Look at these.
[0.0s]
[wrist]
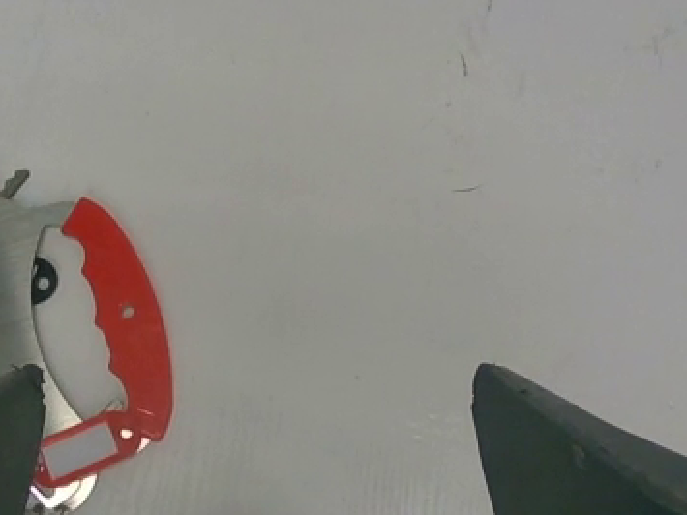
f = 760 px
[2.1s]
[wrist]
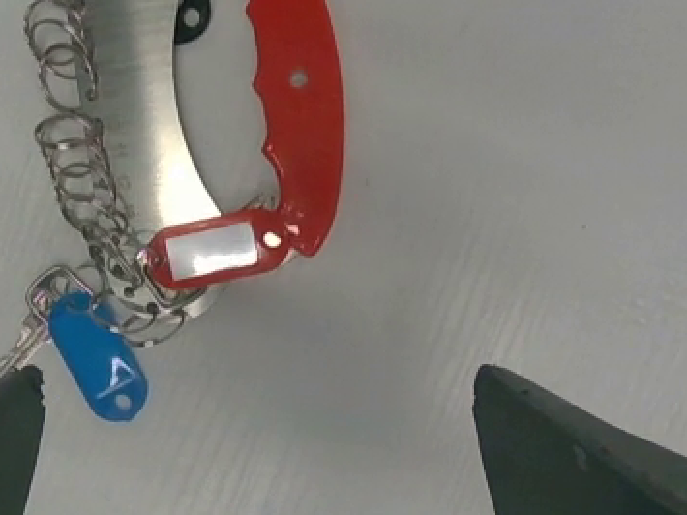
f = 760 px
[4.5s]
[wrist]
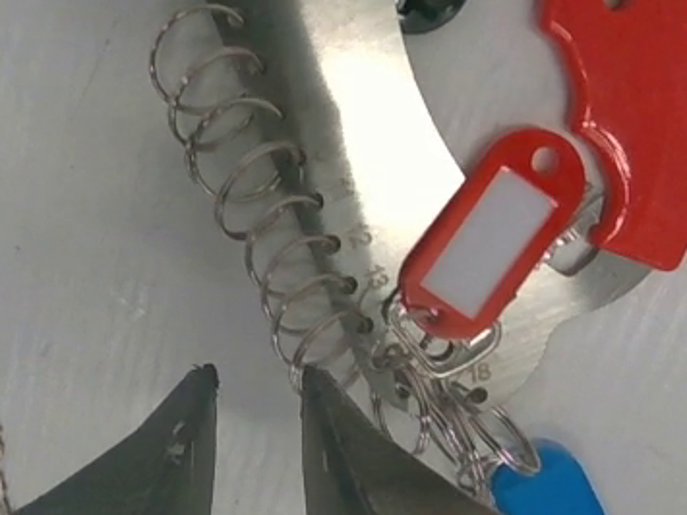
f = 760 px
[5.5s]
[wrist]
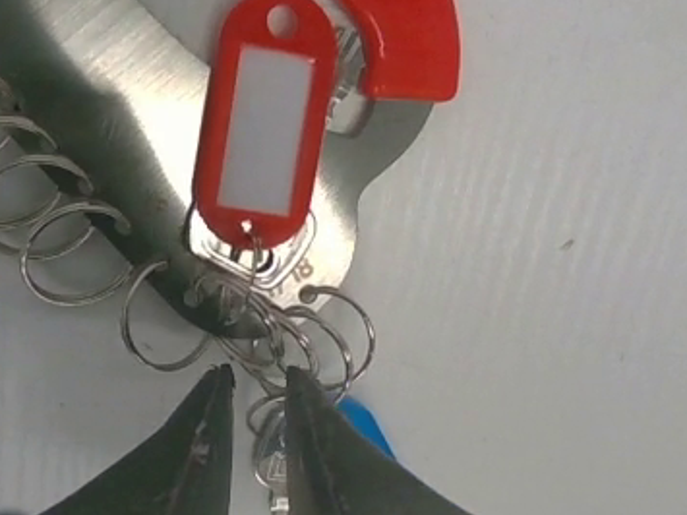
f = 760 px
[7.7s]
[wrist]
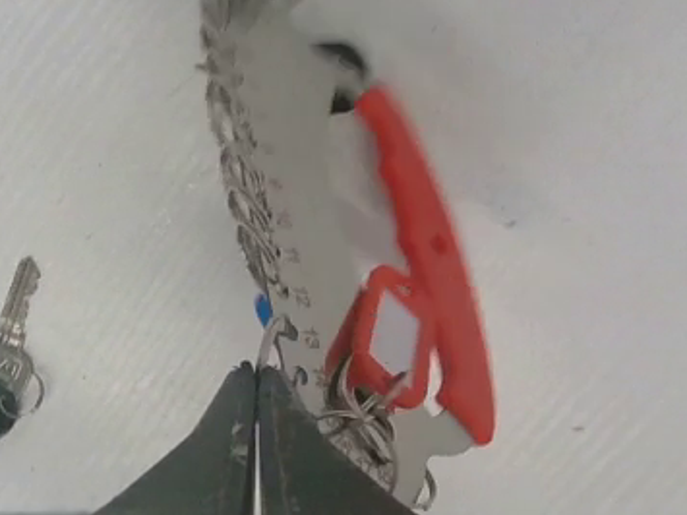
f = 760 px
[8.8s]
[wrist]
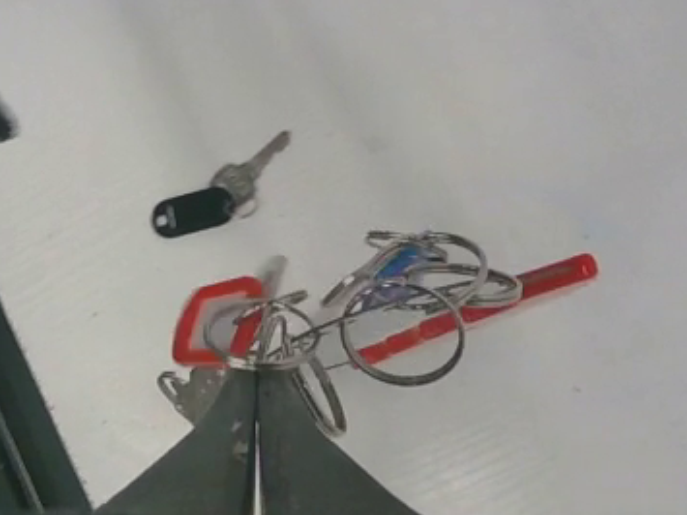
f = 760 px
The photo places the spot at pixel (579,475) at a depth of 38.6 centimetres.
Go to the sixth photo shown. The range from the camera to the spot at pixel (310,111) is 41.6 centimetres.
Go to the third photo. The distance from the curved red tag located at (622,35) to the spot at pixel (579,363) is 7.1 centimetres.
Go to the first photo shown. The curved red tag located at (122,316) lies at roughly 33.4 centimetres from the camera.
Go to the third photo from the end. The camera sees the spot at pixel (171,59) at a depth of 13.9 centimetres.
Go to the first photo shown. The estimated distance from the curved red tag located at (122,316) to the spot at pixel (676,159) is 27.8 centimetres.
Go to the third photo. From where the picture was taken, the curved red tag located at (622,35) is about 16.0 centimetres away.
